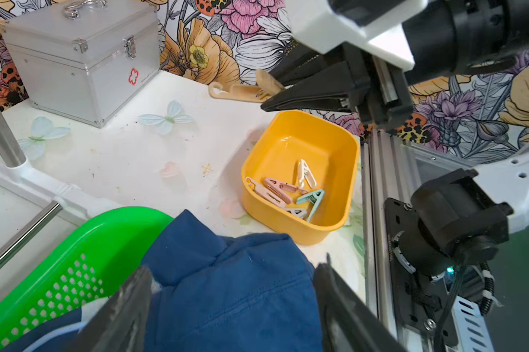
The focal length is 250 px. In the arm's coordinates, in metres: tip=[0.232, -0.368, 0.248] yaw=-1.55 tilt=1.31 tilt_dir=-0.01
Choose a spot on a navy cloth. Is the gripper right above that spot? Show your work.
Navy cloth: pixel (227, 302)
Spot straight below the gripper: (214, 348)
Offset right in the image ~ 0.008 m
Offset up in the image ~ 0.025 m
Image right, in the arm's axes = (cos(yaw), sin(yaw)) = (cos(-1.55), sin(-1.55)) = (0.021, -1.000)
Image up, in the arm's axes = (-sin(yaw), cos(yaw)) = (1.000, 0.021)
Move = offset right * image right + offset up * image up = 0.008 * (0.021, -1.000) + 0.025 * (1.000, 0.021) = (0.025, -0.007) m
New position = tip + move = (0.232, -0.368) + (0.025, -0.007) = (0.257, -0.375) m
Distance to move = sqrt(0.025**2 + (-0.007)**2) = 0.026 m
Lined up (within 0.02 m)? 0.026 >= 0.02, so no
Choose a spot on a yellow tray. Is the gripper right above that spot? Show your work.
Yellow tray: pixel (275, 224)
Spot straight below the gripper: (214, 348)
Offset right in the image ~ 0.089 m
Offset up in the image ~ 0.163 m
Image right, in the arm's axes = (cos(yaw), sin(yaw)) = (cos(-1.55), sin(-1.55)) = (0.021, -1.000)
Image up, in the arm's axes = (-sin(yaw), cos(yaw)) = (1.000, 0.021)
Move = offset right * image right + offset up * image up = 0.089 * (0.021, -1.000) + 0.163 * (1.000, 0.021) = (0.165, -0.086) m
New position = tip + move = (0.232, -0.368) + (0.165, -0.086) = (0.397, -0.454) m
Distance to move = sqrt(0.165**2 + (-0.086)**2) = 0.186 m
Lined up (within 0.02 m)? 0.186 >= 0.02, so no
